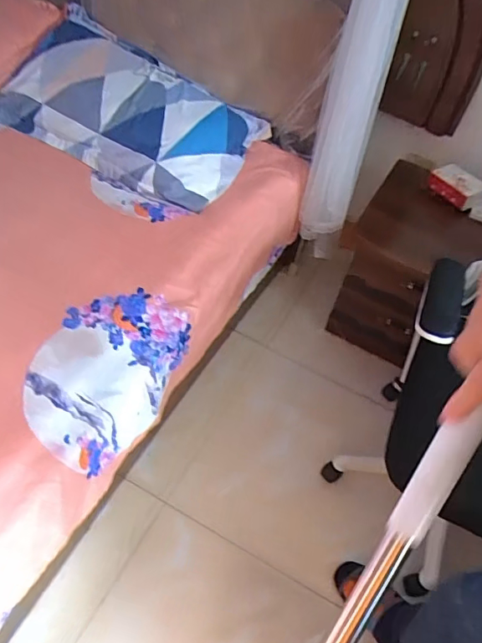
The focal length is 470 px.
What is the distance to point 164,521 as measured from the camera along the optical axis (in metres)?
1.183

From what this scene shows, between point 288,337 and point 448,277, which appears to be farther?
point 288,337

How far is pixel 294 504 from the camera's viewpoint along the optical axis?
50.66 inches

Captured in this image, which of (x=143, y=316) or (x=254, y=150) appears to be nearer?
(x=143, y=316)

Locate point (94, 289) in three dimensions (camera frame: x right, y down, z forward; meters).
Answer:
(-0.341, -0.072, 1.117)

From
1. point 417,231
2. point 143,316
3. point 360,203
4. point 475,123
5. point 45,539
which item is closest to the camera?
point 45,539

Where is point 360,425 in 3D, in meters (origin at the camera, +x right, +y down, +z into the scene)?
(0.373, 0.329, 1.463)

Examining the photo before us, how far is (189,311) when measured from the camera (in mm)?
1040

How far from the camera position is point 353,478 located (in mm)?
1316

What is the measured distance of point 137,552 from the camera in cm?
113.7

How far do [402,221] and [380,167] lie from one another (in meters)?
0.286

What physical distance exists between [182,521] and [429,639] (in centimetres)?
63.1

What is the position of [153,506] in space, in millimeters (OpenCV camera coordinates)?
(-229, 486, 1197)

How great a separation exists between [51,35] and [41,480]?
3.945 feet

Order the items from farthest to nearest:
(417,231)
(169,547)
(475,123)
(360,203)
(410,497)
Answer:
(360,203), (475,123), (417,231), (169,547), (410,497)

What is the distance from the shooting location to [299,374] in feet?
5.042

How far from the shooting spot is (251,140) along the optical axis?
53.37 inches

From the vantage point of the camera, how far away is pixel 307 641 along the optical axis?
1060 millimetres

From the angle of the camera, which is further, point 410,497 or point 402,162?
point 402,162

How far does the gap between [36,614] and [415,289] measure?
122.6cm

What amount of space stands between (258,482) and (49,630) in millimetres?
623

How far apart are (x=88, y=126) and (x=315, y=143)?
2.039 ft

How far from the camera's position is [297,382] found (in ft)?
5.000
